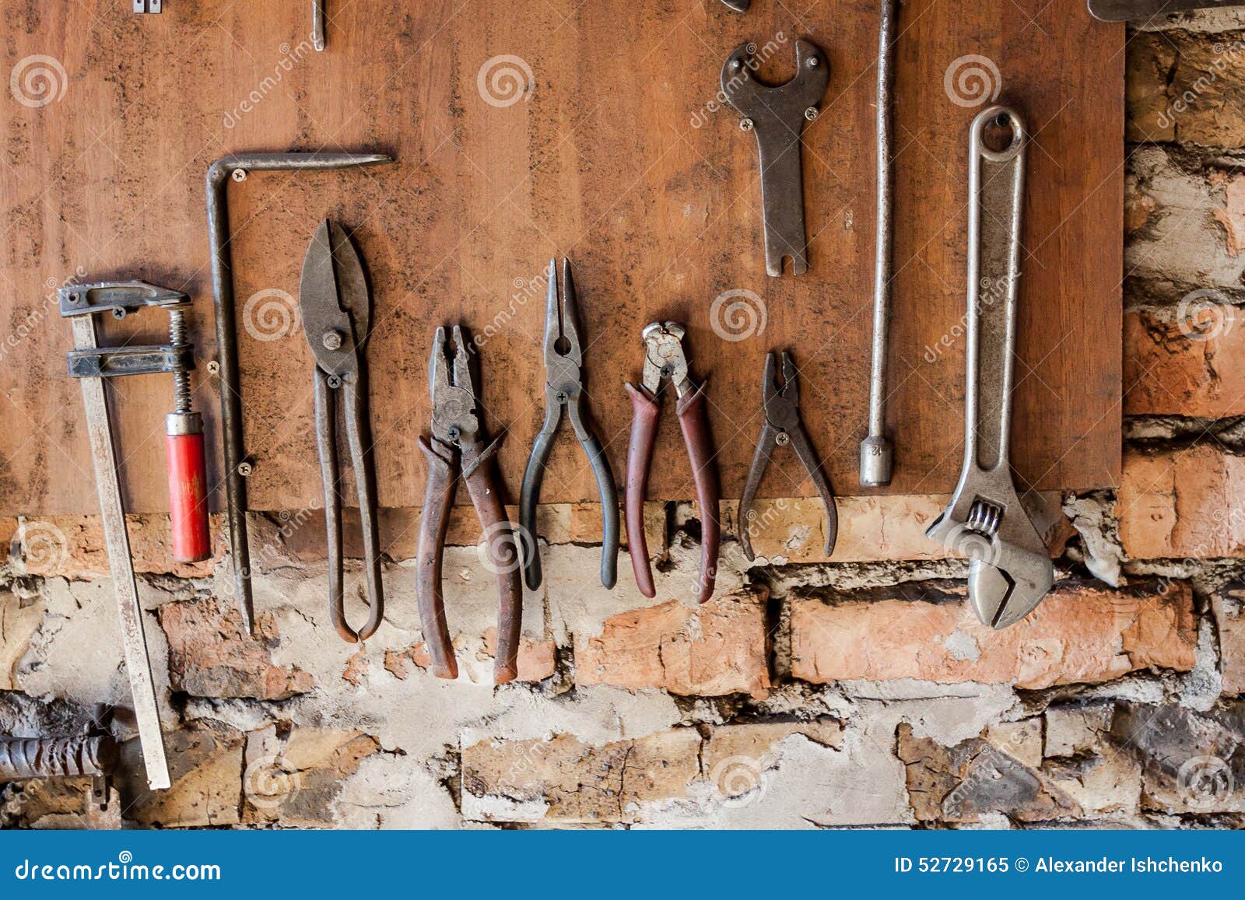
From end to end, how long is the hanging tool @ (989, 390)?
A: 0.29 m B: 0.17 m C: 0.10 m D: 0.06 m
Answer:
A
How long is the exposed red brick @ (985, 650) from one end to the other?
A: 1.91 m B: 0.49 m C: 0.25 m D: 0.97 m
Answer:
C
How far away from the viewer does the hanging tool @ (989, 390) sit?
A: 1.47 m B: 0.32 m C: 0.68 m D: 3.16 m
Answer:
C
